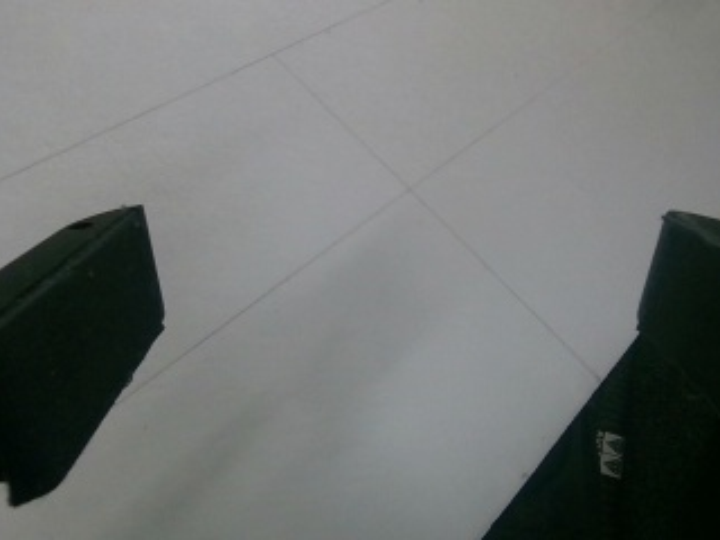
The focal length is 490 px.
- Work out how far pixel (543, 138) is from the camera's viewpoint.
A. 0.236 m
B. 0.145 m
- A
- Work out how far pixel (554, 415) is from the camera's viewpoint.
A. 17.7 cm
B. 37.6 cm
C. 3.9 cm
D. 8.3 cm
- A
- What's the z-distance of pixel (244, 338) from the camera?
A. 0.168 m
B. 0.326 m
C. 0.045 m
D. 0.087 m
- A
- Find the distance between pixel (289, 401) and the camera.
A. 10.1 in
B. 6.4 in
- B
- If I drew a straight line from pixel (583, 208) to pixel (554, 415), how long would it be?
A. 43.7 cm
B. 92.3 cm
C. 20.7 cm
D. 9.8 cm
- D
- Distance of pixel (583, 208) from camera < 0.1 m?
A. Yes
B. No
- B
